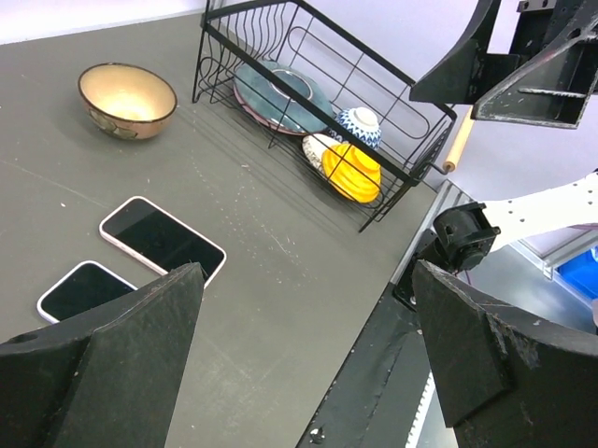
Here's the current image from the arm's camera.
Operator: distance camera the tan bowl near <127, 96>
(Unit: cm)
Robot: 56.4cm
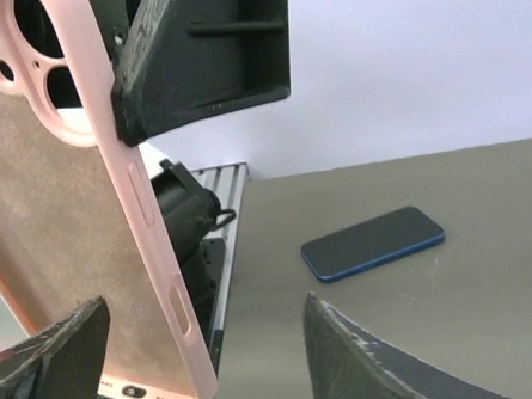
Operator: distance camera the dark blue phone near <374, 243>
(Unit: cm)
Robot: 51.6cm
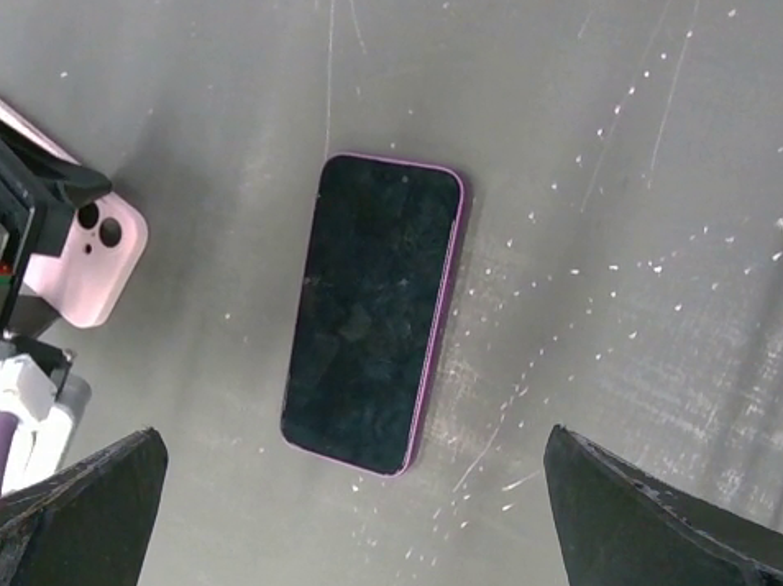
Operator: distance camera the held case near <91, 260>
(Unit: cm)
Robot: 35.6cm
